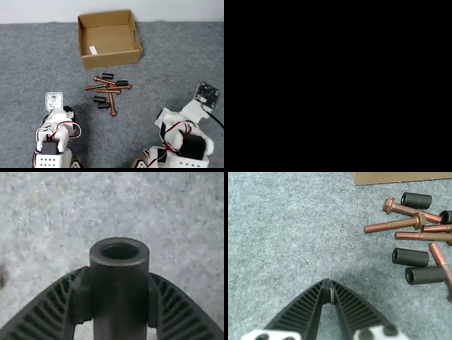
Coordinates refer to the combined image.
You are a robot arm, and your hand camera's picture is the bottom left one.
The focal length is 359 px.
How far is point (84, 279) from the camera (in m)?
0.125
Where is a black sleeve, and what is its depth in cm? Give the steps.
Pixel: (119, 309)
Endpoints: (91, 296), (148, 296)
Apparent size = 148 - 91 = 57 px
Real size ≈ 1.9 cm
Distance = focal length * real size / apparent size = 359 * 1.9 / 57 = 12.0 cm
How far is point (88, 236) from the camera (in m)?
0.263
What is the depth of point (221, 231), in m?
0.244
